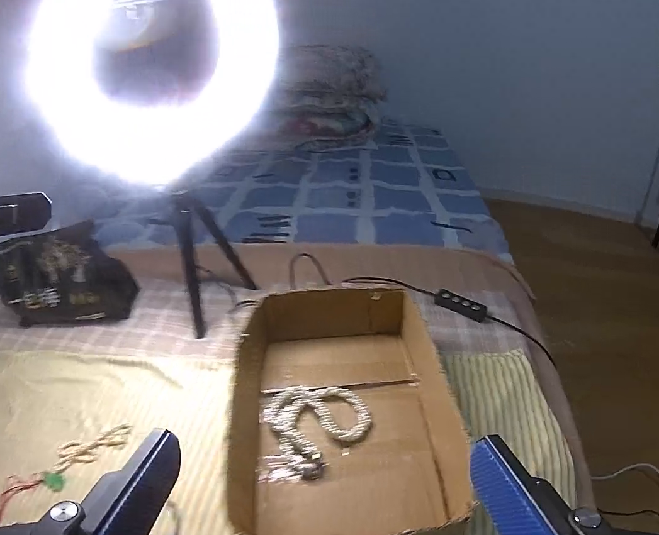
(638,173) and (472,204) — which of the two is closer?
(472,204)

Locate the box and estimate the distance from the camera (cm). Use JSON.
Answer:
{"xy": [338, 299], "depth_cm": 41.8}

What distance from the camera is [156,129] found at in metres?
0.370

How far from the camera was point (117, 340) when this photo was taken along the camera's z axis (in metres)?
0.450

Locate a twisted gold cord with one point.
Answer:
(99, 444)

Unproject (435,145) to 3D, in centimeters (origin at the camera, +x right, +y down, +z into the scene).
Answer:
(35.6, -42.0, 123.5)

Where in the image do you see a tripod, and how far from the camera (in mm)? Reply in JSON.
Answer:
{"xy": [194, 277], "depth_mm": 454}

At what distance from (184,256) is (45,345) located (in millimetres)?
260

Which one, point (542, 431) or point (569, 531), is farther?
point (542, 431)

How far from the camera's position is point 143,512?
0.074 metres

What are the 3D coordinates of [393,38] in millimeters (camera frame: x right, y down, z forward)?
(258, -941, 1359)

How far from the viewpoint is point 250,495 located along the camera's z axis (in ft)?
0.861

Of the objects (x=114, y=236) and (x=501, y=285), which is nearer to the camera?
(x=501, y=285)

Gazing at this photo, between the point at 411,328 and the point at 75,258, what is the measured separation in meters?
0.436

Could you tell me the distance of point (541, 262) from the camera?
122.8cm

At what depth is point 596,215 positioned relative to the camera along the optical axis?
1.598m

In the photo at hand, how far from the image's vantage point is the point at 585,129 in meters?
1.412

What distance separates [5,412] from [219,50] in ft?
1.597

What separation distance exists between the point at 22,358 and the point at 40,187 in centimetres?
52.3

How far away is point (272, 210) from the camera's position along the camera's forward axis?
0.793m

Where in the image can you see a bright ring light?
(153, 54)

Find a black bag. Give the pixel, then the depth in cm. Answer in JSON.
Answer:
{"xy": [61, 274], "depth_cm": 45.0}
